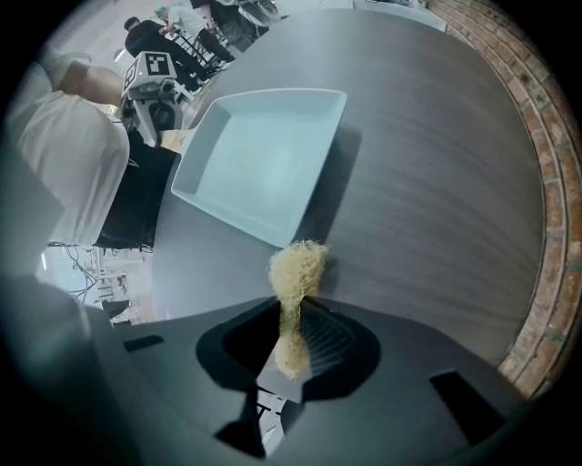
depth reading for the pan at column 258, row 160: 6.3 in
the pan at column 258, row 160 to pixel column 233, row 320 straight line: 6.6 in
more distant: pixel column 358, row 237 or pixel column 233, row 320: pixel column 358, row 237
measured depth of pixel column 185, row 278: 7.7 in
